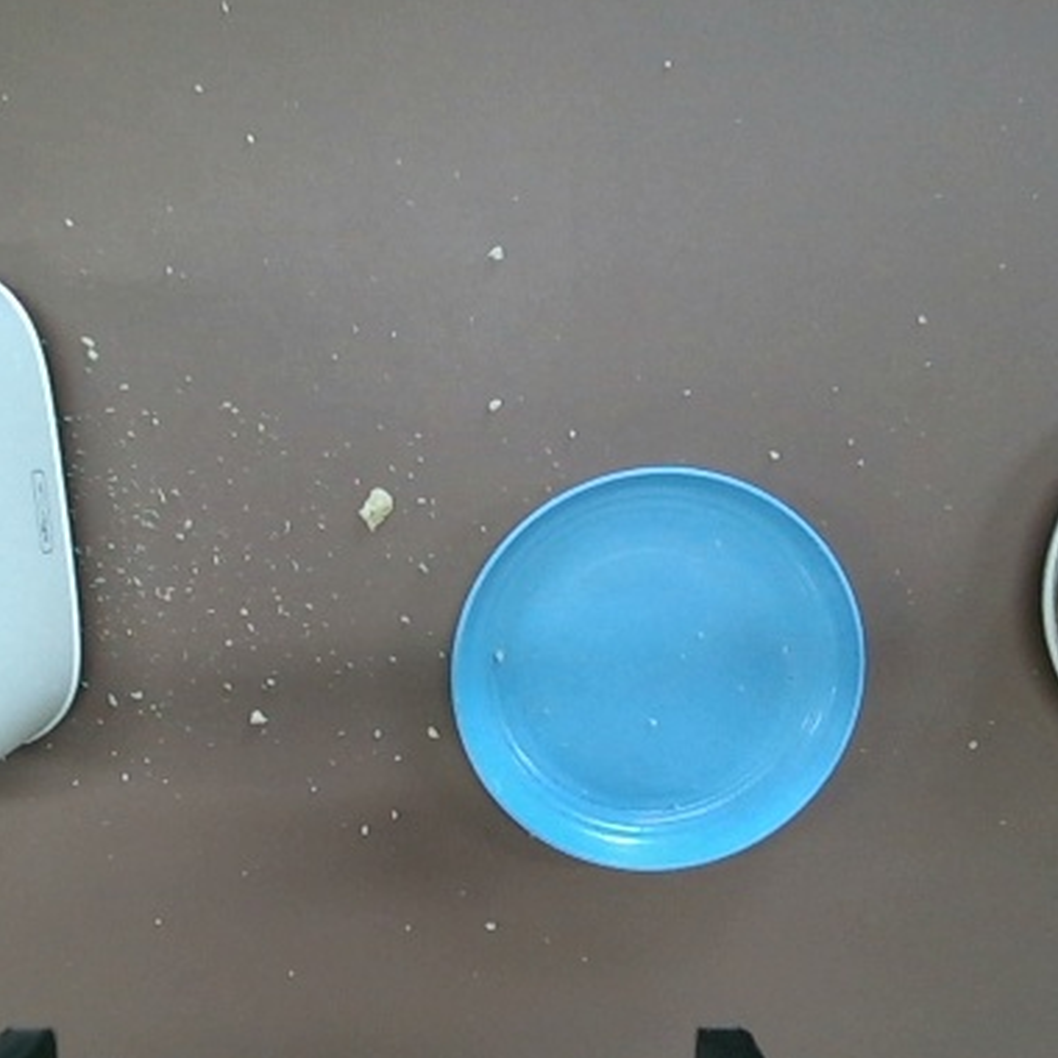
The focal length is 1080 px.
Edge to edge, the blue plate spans 19.7 cm.
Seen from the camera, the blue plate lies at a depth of 53.1 cm.
